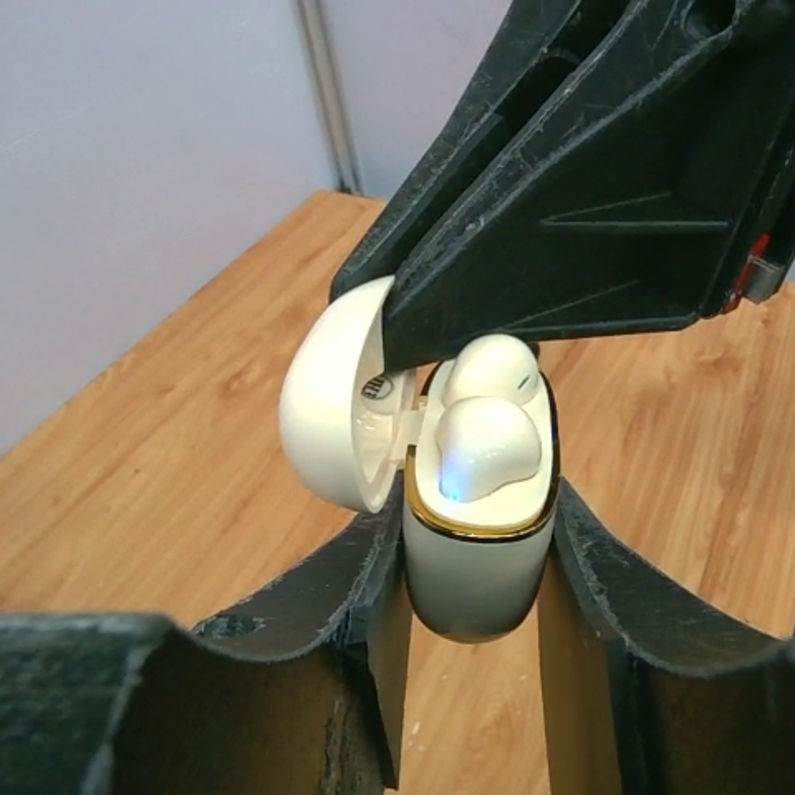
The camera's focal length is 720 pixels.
Please find the distance between the charging case near 472,580 and the gripper's fingertips. Give it in cm. Reply in plain English.
Answer:
5.0 cm, roughly.
How far away from the viewer does the lid near 335,416 sit in cm? Reply in plain English.
Answer:
About 10.4 cm.
Could you tell me how far to the left or right the lid near 335,416 is from the fingers in cm? Reply in plain English.
Answer:
Best guess: 2.0 cm to the left.
